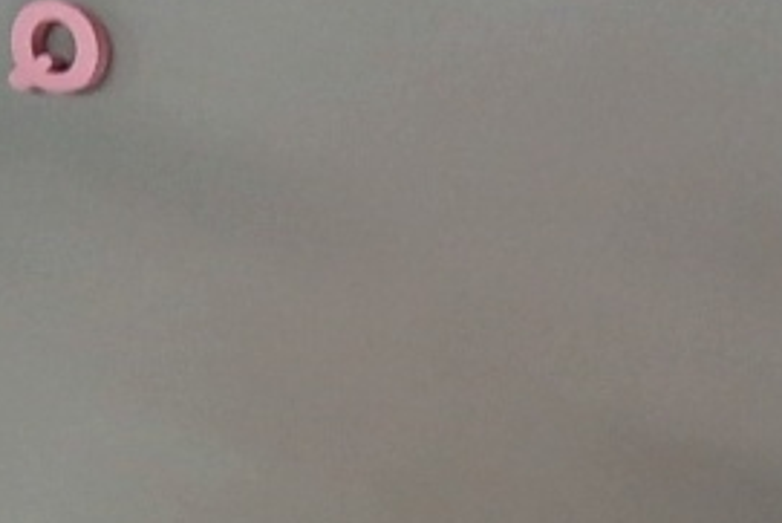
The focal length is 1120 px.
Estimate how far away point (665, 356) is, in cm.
40.3
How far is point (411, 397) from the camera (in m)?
0.42
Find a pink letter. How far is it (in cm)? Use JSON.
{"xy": [59, 47], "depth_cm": 39.7}
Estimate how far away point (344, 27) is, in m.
0.38
